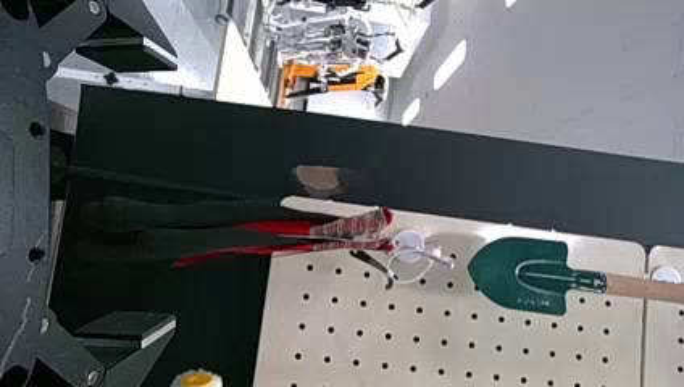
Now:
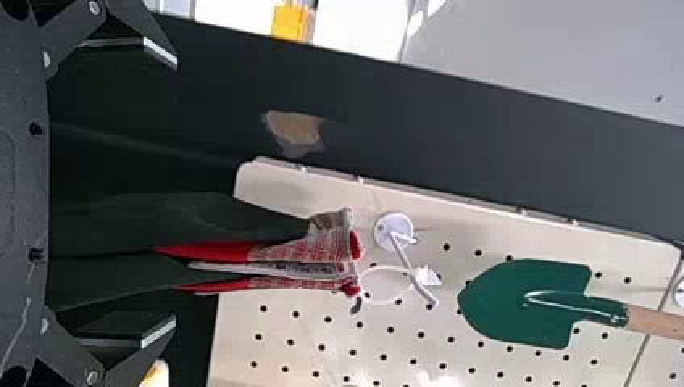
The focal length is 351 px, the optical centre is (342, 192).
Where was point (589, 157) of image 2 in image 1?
[552, 181]
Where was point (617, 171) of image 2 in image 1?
[577, 190]
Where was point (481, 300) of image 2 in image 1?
[487, 269]
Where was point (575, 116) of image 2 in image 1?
[533, 151]
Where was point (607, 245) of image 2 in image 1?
[584, 246]
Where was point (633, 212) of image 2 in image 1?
[599, 222]
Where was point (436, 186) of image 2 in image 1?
[436, 213]
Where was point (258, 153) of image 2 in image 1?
[292, 193]
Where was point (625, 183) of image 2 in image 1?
[586, 199]
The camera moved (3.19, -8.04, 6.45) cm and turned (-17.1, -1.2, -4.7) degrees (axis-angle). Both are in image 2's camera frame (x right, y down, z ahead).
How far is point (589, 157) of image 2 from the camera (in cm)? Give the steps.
Match in image 1: (552, 181)
Lens distortion: small
Corrected for the turn = (552, 181) rotated by (17.1, 1.2, 4.7) degrees = (577, 90)
Parallax in y = 90 − 157 = -67 px
Pixels from centre = 90 − 192 = -102 px
Depth = (focal length × move down − pixels from centre × move ahead) / parallax = (351 × (-8.04) − (-102) × 6.45) / (-67) = (-2822.04 − (-657.9)) / (-67) = -2164.14 / (-67) = 32.3 cm
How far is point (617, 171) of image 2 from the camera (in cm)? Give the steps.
Match in image 1: (577, 190)
Lens distortion: small
Corrected for the turn = (577, 190) rotated by (17.1, 1.2, 4.7) degrees = (601, 102)
Parallax in y = 102 − 171 = -69 px
Pixels from centre = 102 − 192 = -90 px
Depth = (focal length × move down − pixels from centre × move ahead) / parallax = (351 × (-8.04) − (-90) × 6.45) / (-69) = (-2822.04 − (-580.5)) / (-69) = -2241.54 / (-69) = 32.5 cm
